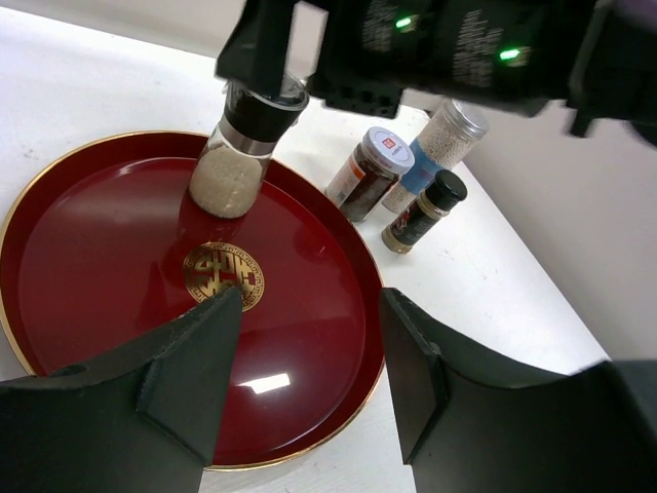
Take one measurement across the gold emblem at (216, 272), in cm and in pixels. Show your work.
Physical size: about 6.7 cm
Edges: (184, 266), (262, 282)
Size in pixels = sqrt((262 - 184)^2 + (282 - 266)^2) = 80 px
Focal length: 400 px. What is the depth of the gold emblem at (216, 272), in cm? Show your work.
Depth = focal length * physical size / size in pixels = 400 * 6.7 / 80 = 33.5 cm
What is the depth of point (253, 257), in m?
0.364
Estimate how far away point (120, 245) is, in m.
0.306
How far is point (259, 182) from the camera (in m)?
0.360
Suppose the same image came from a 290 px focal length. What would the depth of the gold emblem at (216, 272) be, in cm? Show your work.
Depth = focal length * physical size / size in pixels = 290 * 6.7 / 80 = 24.3 cm
